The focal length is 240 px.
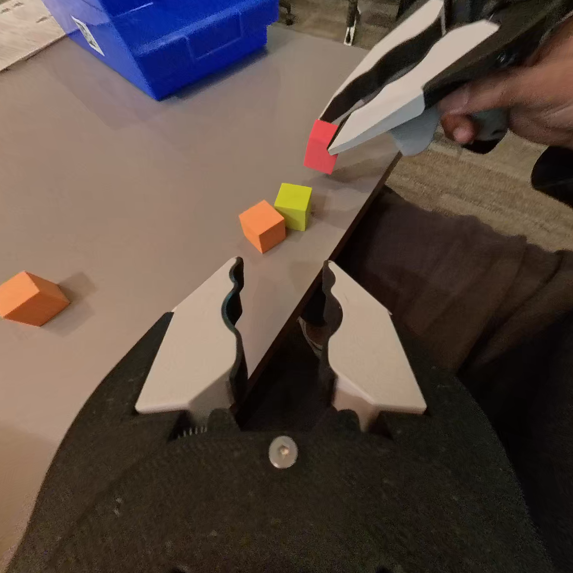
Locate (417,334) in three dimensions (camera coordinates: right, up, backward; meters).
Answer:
(0.113, -0.042, -0.208)

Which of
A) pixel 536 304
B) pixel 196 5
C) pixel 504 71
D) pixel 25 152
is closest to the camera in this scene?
pixel 504 71

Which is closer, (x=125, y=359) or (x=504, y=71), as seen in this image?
(x=125, y=359)

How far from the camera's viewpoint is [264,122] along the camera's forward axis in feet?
0.908

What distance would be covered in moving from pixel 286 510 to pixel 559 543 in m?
0.136

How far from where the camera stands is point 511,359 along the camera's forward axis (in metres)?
0.166

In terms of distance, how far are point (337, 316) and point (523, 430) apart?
12.8cm

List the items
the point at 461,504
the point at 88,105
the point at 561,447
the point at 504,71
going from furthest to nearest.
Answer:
the point at 88,105
the point at 504,71
the point at 561,447
the point at 461,504

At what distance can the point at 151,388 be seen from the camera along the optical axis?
0.218 feet

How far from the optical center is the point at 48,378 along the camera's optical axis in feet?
0.544

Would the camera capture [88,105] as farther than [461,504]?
Yes

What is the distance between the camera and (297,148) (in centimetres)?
25.6

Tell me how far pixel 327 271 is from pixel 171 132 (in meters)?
0.271

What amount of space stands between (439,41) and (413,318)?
0.192 m

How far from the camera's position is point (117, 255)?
207mm

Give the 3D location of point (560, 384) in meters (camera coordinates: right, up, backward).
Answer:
(0.148, -0.053, -0.130)

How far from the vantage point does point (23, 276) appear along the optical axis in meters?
0.172

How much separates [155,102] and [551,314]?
45.2 centimetres

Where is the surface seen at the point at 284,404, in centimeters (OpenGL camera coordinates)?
(-0.1, -8.8, -18.1)

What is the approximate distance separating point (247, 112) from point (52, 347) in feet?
0.978

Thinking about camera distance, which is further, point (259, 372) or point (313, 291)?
point (313, 291)

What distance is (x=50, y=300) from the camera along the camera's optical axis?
176mm

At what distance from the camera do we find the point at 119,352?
0.563 ft
